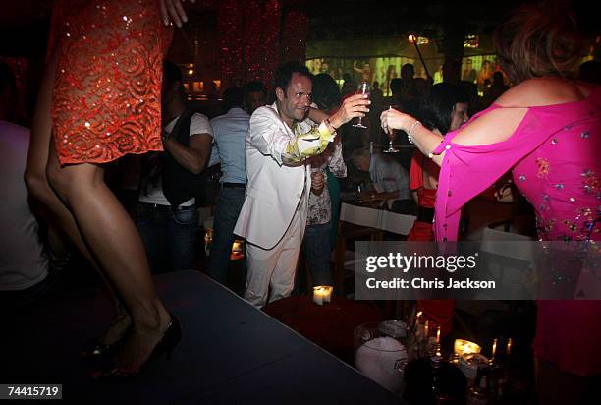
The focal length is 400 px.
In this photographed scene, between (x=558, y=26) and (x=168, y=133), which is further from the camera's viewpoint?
(x=168, y=133)

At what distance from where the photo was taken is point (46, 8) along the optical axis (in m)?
3.70

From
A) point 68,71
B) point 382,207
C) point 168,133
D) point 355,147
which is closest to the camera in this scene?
point 68,71

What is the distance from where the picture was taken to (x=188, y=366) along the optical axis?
1330 millimetres

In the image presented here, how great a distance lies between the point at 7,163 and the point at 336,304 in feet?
5.51

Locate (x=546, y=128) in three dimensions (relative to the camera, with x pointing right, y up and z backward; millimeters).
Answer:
(881, 265, -1448)

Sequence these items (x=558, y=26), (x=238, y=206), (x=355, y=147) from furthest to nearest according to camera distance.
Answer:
(x=355, y=147) → (x=238, y=206) → (x=558, y=26)

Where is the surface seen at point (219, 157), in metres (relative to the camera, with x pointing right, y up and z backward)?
(-0.72, 0.40, -3.58)

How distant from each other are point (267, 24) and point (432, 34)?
5.75m

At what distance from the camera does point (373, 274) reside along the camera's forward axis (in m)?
3.64

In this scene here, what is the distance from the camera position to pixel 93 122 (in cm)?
114

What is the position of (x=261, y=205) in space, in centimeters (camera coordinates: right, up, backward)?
(-24, -2, -255)

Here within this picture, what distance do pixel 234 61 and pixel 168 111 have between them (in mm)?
4727

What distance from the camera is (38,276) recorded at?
66.2 inches

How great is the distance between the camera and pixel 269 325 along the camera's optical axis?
160 centimetres

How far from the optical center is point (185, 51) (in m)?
2.24

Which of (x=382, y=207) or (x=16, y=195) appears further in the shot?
(x=382, y=207)

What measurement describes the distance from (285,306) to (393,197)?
7.72ft

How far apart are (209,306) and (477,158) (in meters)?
1.28

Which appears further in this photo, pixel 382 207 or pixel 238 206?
pixel 382 207

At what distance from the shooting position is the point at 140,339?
122cm

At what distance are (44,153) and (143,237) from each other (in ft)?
5.14

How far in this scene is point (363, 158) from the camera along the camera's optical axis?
5469 millimetres
